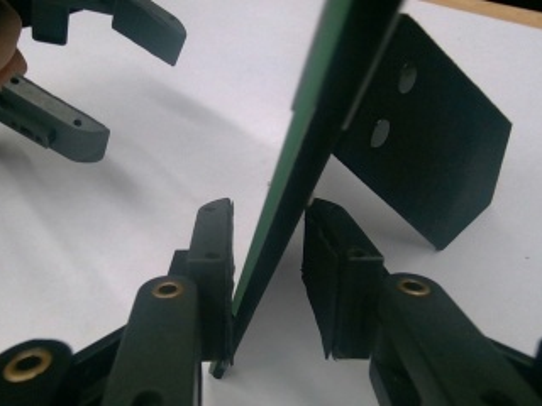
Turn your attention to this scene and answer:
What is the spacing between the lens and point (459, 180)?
0.563 ft

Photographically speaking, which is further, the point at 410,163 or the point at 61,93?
the point at 61,93

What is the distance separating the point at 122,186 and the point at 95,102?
106 mm

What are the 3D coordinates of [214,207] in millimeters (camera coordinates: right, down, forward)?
(-16, 1, 99)

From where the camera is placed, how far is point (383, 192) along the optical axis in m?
0.142

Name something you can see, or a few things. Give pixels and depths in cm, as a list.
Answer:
- black back stand (431, 144): 15.0 cm

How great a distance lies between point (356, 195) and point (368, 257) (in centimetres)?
13.8

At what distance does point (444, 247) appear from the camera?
0.606ft

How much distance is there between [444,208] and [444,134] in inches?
1.55

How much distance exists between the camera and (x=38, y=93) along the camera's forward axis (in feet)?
0.436

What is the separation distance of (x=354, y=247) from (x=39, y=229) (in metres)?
0.185

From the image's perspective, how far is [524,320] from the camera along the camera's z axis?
161 millimetres

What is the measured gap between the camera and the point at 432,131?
14.6 cm

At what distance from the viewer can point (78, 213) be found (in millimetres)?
200

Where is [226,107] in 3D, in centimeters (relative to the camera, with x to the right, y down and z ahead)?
(-3.4, -7.1, 27.0)

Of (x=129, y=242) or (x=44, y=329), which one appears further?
(x=129, y=242)

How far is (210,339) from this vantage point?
7.2cm

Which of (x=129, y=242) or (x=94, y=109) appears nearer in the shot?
(x=129, y=242)
